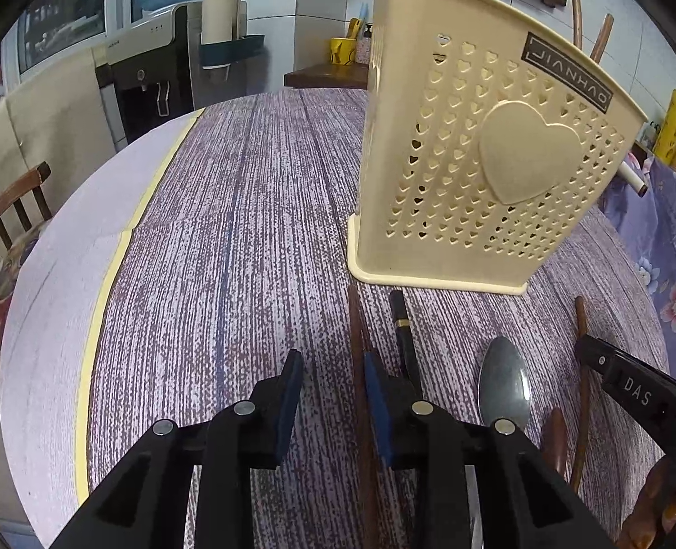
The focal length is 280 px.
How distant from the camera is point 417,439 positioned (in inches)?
2.48

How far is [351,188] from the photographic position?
0.733ft

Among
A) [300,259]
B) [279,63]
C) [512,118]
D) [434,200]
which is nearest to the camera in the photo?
[512,118]

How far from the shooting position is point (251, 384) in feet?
0.39

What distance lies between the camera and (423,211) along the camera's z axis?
0.402 ft

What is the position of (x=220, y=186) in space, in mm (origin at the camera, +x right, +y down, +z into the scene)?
(-101, -77, 214)

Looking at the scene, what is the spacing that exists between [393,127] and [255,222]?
126 mm

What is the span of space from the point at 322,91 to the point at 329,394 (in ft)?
1.65

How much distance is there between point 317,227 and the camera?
18.9cm

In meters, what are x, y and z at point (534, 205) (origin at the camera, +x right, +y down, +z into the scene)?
(0.099, -0.036, 0.110)

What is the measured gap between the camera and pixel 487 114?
0.256 feet

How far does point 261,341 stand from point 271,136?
0.25 m

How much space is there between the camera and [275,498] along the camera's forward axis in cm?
8.6

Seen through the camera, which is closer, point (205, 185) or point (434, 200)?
point (434, 200)

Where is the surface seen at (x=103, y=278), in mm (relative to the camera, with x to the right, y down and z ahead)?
(-169, 1, 145)

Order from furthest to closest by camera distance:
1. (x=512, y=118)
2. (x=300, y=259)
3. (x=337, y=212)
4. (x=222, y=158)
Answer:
(x=222, y=158)
(x=337, y=212)
(x=300, y=259)
(x=512, y=118)

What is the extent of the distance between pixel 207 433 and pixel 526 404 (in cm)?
14.8

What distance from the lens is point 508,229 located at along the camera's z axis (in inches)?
4.90

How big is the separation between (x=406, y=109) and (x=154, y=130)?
411 mm

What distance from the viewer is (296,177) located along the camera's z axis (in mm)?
226

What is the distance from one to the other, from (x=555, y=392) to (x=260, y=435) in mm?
172

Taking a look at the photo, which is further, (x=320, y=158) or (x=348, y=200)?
(x=320, y=158)

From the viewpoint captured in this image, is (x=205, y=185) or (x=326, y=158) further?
(x=326, y=158)
